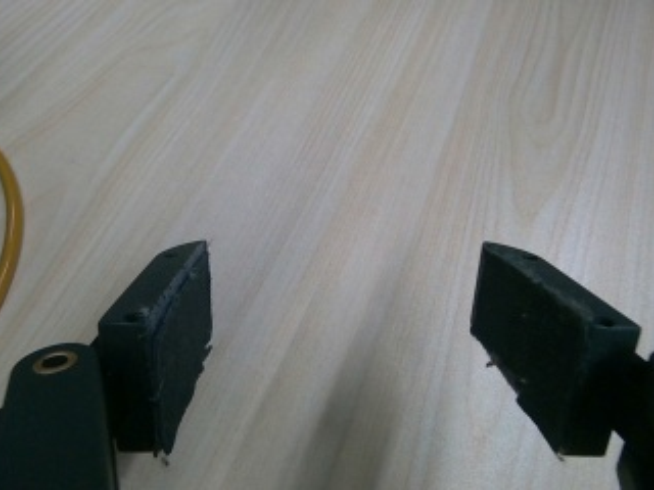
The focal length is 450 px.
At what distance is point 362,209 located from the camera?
16.9cm

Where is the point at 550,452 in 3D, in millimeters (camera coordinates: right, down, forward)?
(65, 61, 132)

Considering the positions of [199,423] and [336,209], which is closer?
[199,423]

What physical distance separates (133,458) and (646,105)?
0.803 ft

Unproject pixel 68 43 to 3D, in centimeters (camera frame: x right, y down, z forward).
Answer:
(-12.4, -9.6, 20.5)

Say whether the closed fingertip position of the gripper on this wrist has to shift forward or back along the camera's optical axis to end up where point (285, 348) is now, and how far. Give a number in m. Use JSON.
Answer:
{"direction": "forward", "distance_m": 0.028}

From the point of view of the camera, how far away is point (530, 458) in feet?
0.43

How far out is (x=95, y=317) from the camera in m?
0.14

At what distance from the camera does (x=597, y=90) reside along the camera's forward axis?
0.21m

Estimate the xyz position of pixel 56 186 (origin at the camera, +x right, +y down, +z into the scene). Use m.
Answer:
(-0.105, -0.023, 0.166)

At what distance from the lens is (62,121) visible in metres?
0.18

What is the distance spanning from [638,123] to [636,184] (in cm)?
3.5

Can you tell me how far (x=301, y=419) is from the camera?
0.434 ft

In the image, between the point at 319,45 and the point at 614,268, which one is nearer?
the point at 614,268

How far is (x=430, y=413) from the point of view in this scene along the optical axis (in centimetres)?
13.5

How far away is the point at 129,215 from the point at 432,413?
0.411ft

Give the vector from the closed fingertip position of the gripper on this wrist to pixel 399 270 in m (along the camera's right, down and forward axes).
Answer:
(0.021, 0.001, 0.043)

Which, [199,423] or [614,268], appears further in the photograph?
[614,268]

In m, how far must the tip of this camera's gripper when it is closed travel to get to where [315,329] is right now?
0.04

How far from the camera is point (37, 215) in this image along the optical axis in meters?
0.16

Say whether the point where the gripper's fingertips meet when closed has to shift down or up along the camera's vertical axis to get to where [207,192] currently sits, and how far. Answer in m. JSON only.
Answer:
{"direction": "up", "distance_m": 0.028}

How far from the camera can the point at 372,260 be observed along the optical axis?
0.521ft

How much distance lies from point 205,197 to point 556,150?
0.14 metres

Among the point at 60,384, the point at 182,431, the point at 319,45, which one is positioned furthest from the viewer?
the point at 319,45

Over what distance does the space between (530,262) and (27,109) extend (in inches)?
8.03

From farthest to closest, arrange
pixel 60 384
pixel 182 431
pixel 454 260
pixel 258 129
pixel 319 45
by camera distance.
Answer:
pixel 319 45, pixel 258 129, pixel 454 260, pixel 182 431, pixel 60 384

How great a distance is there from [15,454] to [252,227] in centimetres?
11.9
